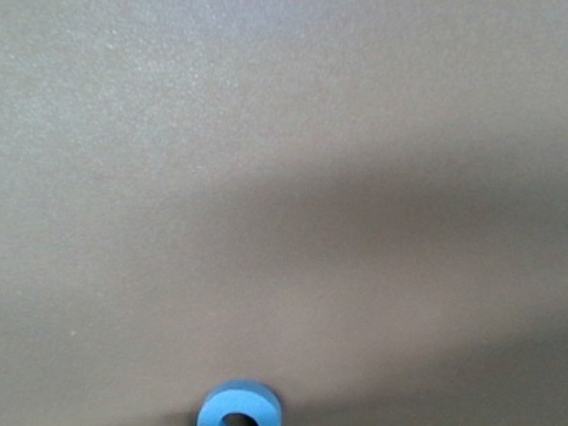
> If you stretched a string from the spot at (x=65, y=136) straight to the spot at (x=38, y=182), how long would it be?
About 1.6 cm, straight-line.
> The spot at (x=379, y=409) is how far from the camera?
16.5 cm.
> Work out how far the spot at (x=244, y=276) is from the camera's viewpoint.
Roughly 16.3 cm.
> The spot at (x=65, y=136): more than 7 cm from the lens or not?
yep
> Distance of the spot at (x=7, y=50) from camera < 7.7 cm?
nope
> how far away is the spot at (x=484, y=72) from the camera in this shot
15.2 cm.
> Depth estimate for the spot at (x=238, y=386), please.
I'd say 16.2 cm.
